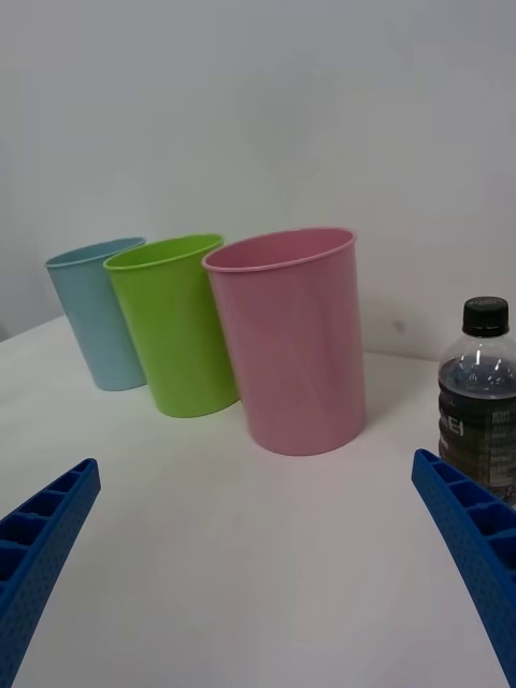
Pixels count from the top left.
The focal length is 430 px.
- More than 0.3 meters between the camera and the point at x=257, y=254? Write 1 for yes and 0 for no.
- 1
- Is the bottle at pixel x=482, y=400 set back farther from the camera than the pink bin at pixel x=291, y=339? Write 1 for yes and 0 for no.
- 0
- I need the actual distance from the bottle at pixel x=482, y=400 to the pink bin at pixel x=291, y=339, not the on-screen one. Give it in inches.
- 6.9 inches.
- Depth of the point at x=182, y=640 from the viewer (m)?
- 0.315 meters.
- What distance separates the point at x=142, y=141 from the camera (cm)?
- 75.8 centimeters.
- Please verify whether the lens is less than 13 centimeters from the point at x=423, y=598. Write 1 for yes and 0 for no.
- 0
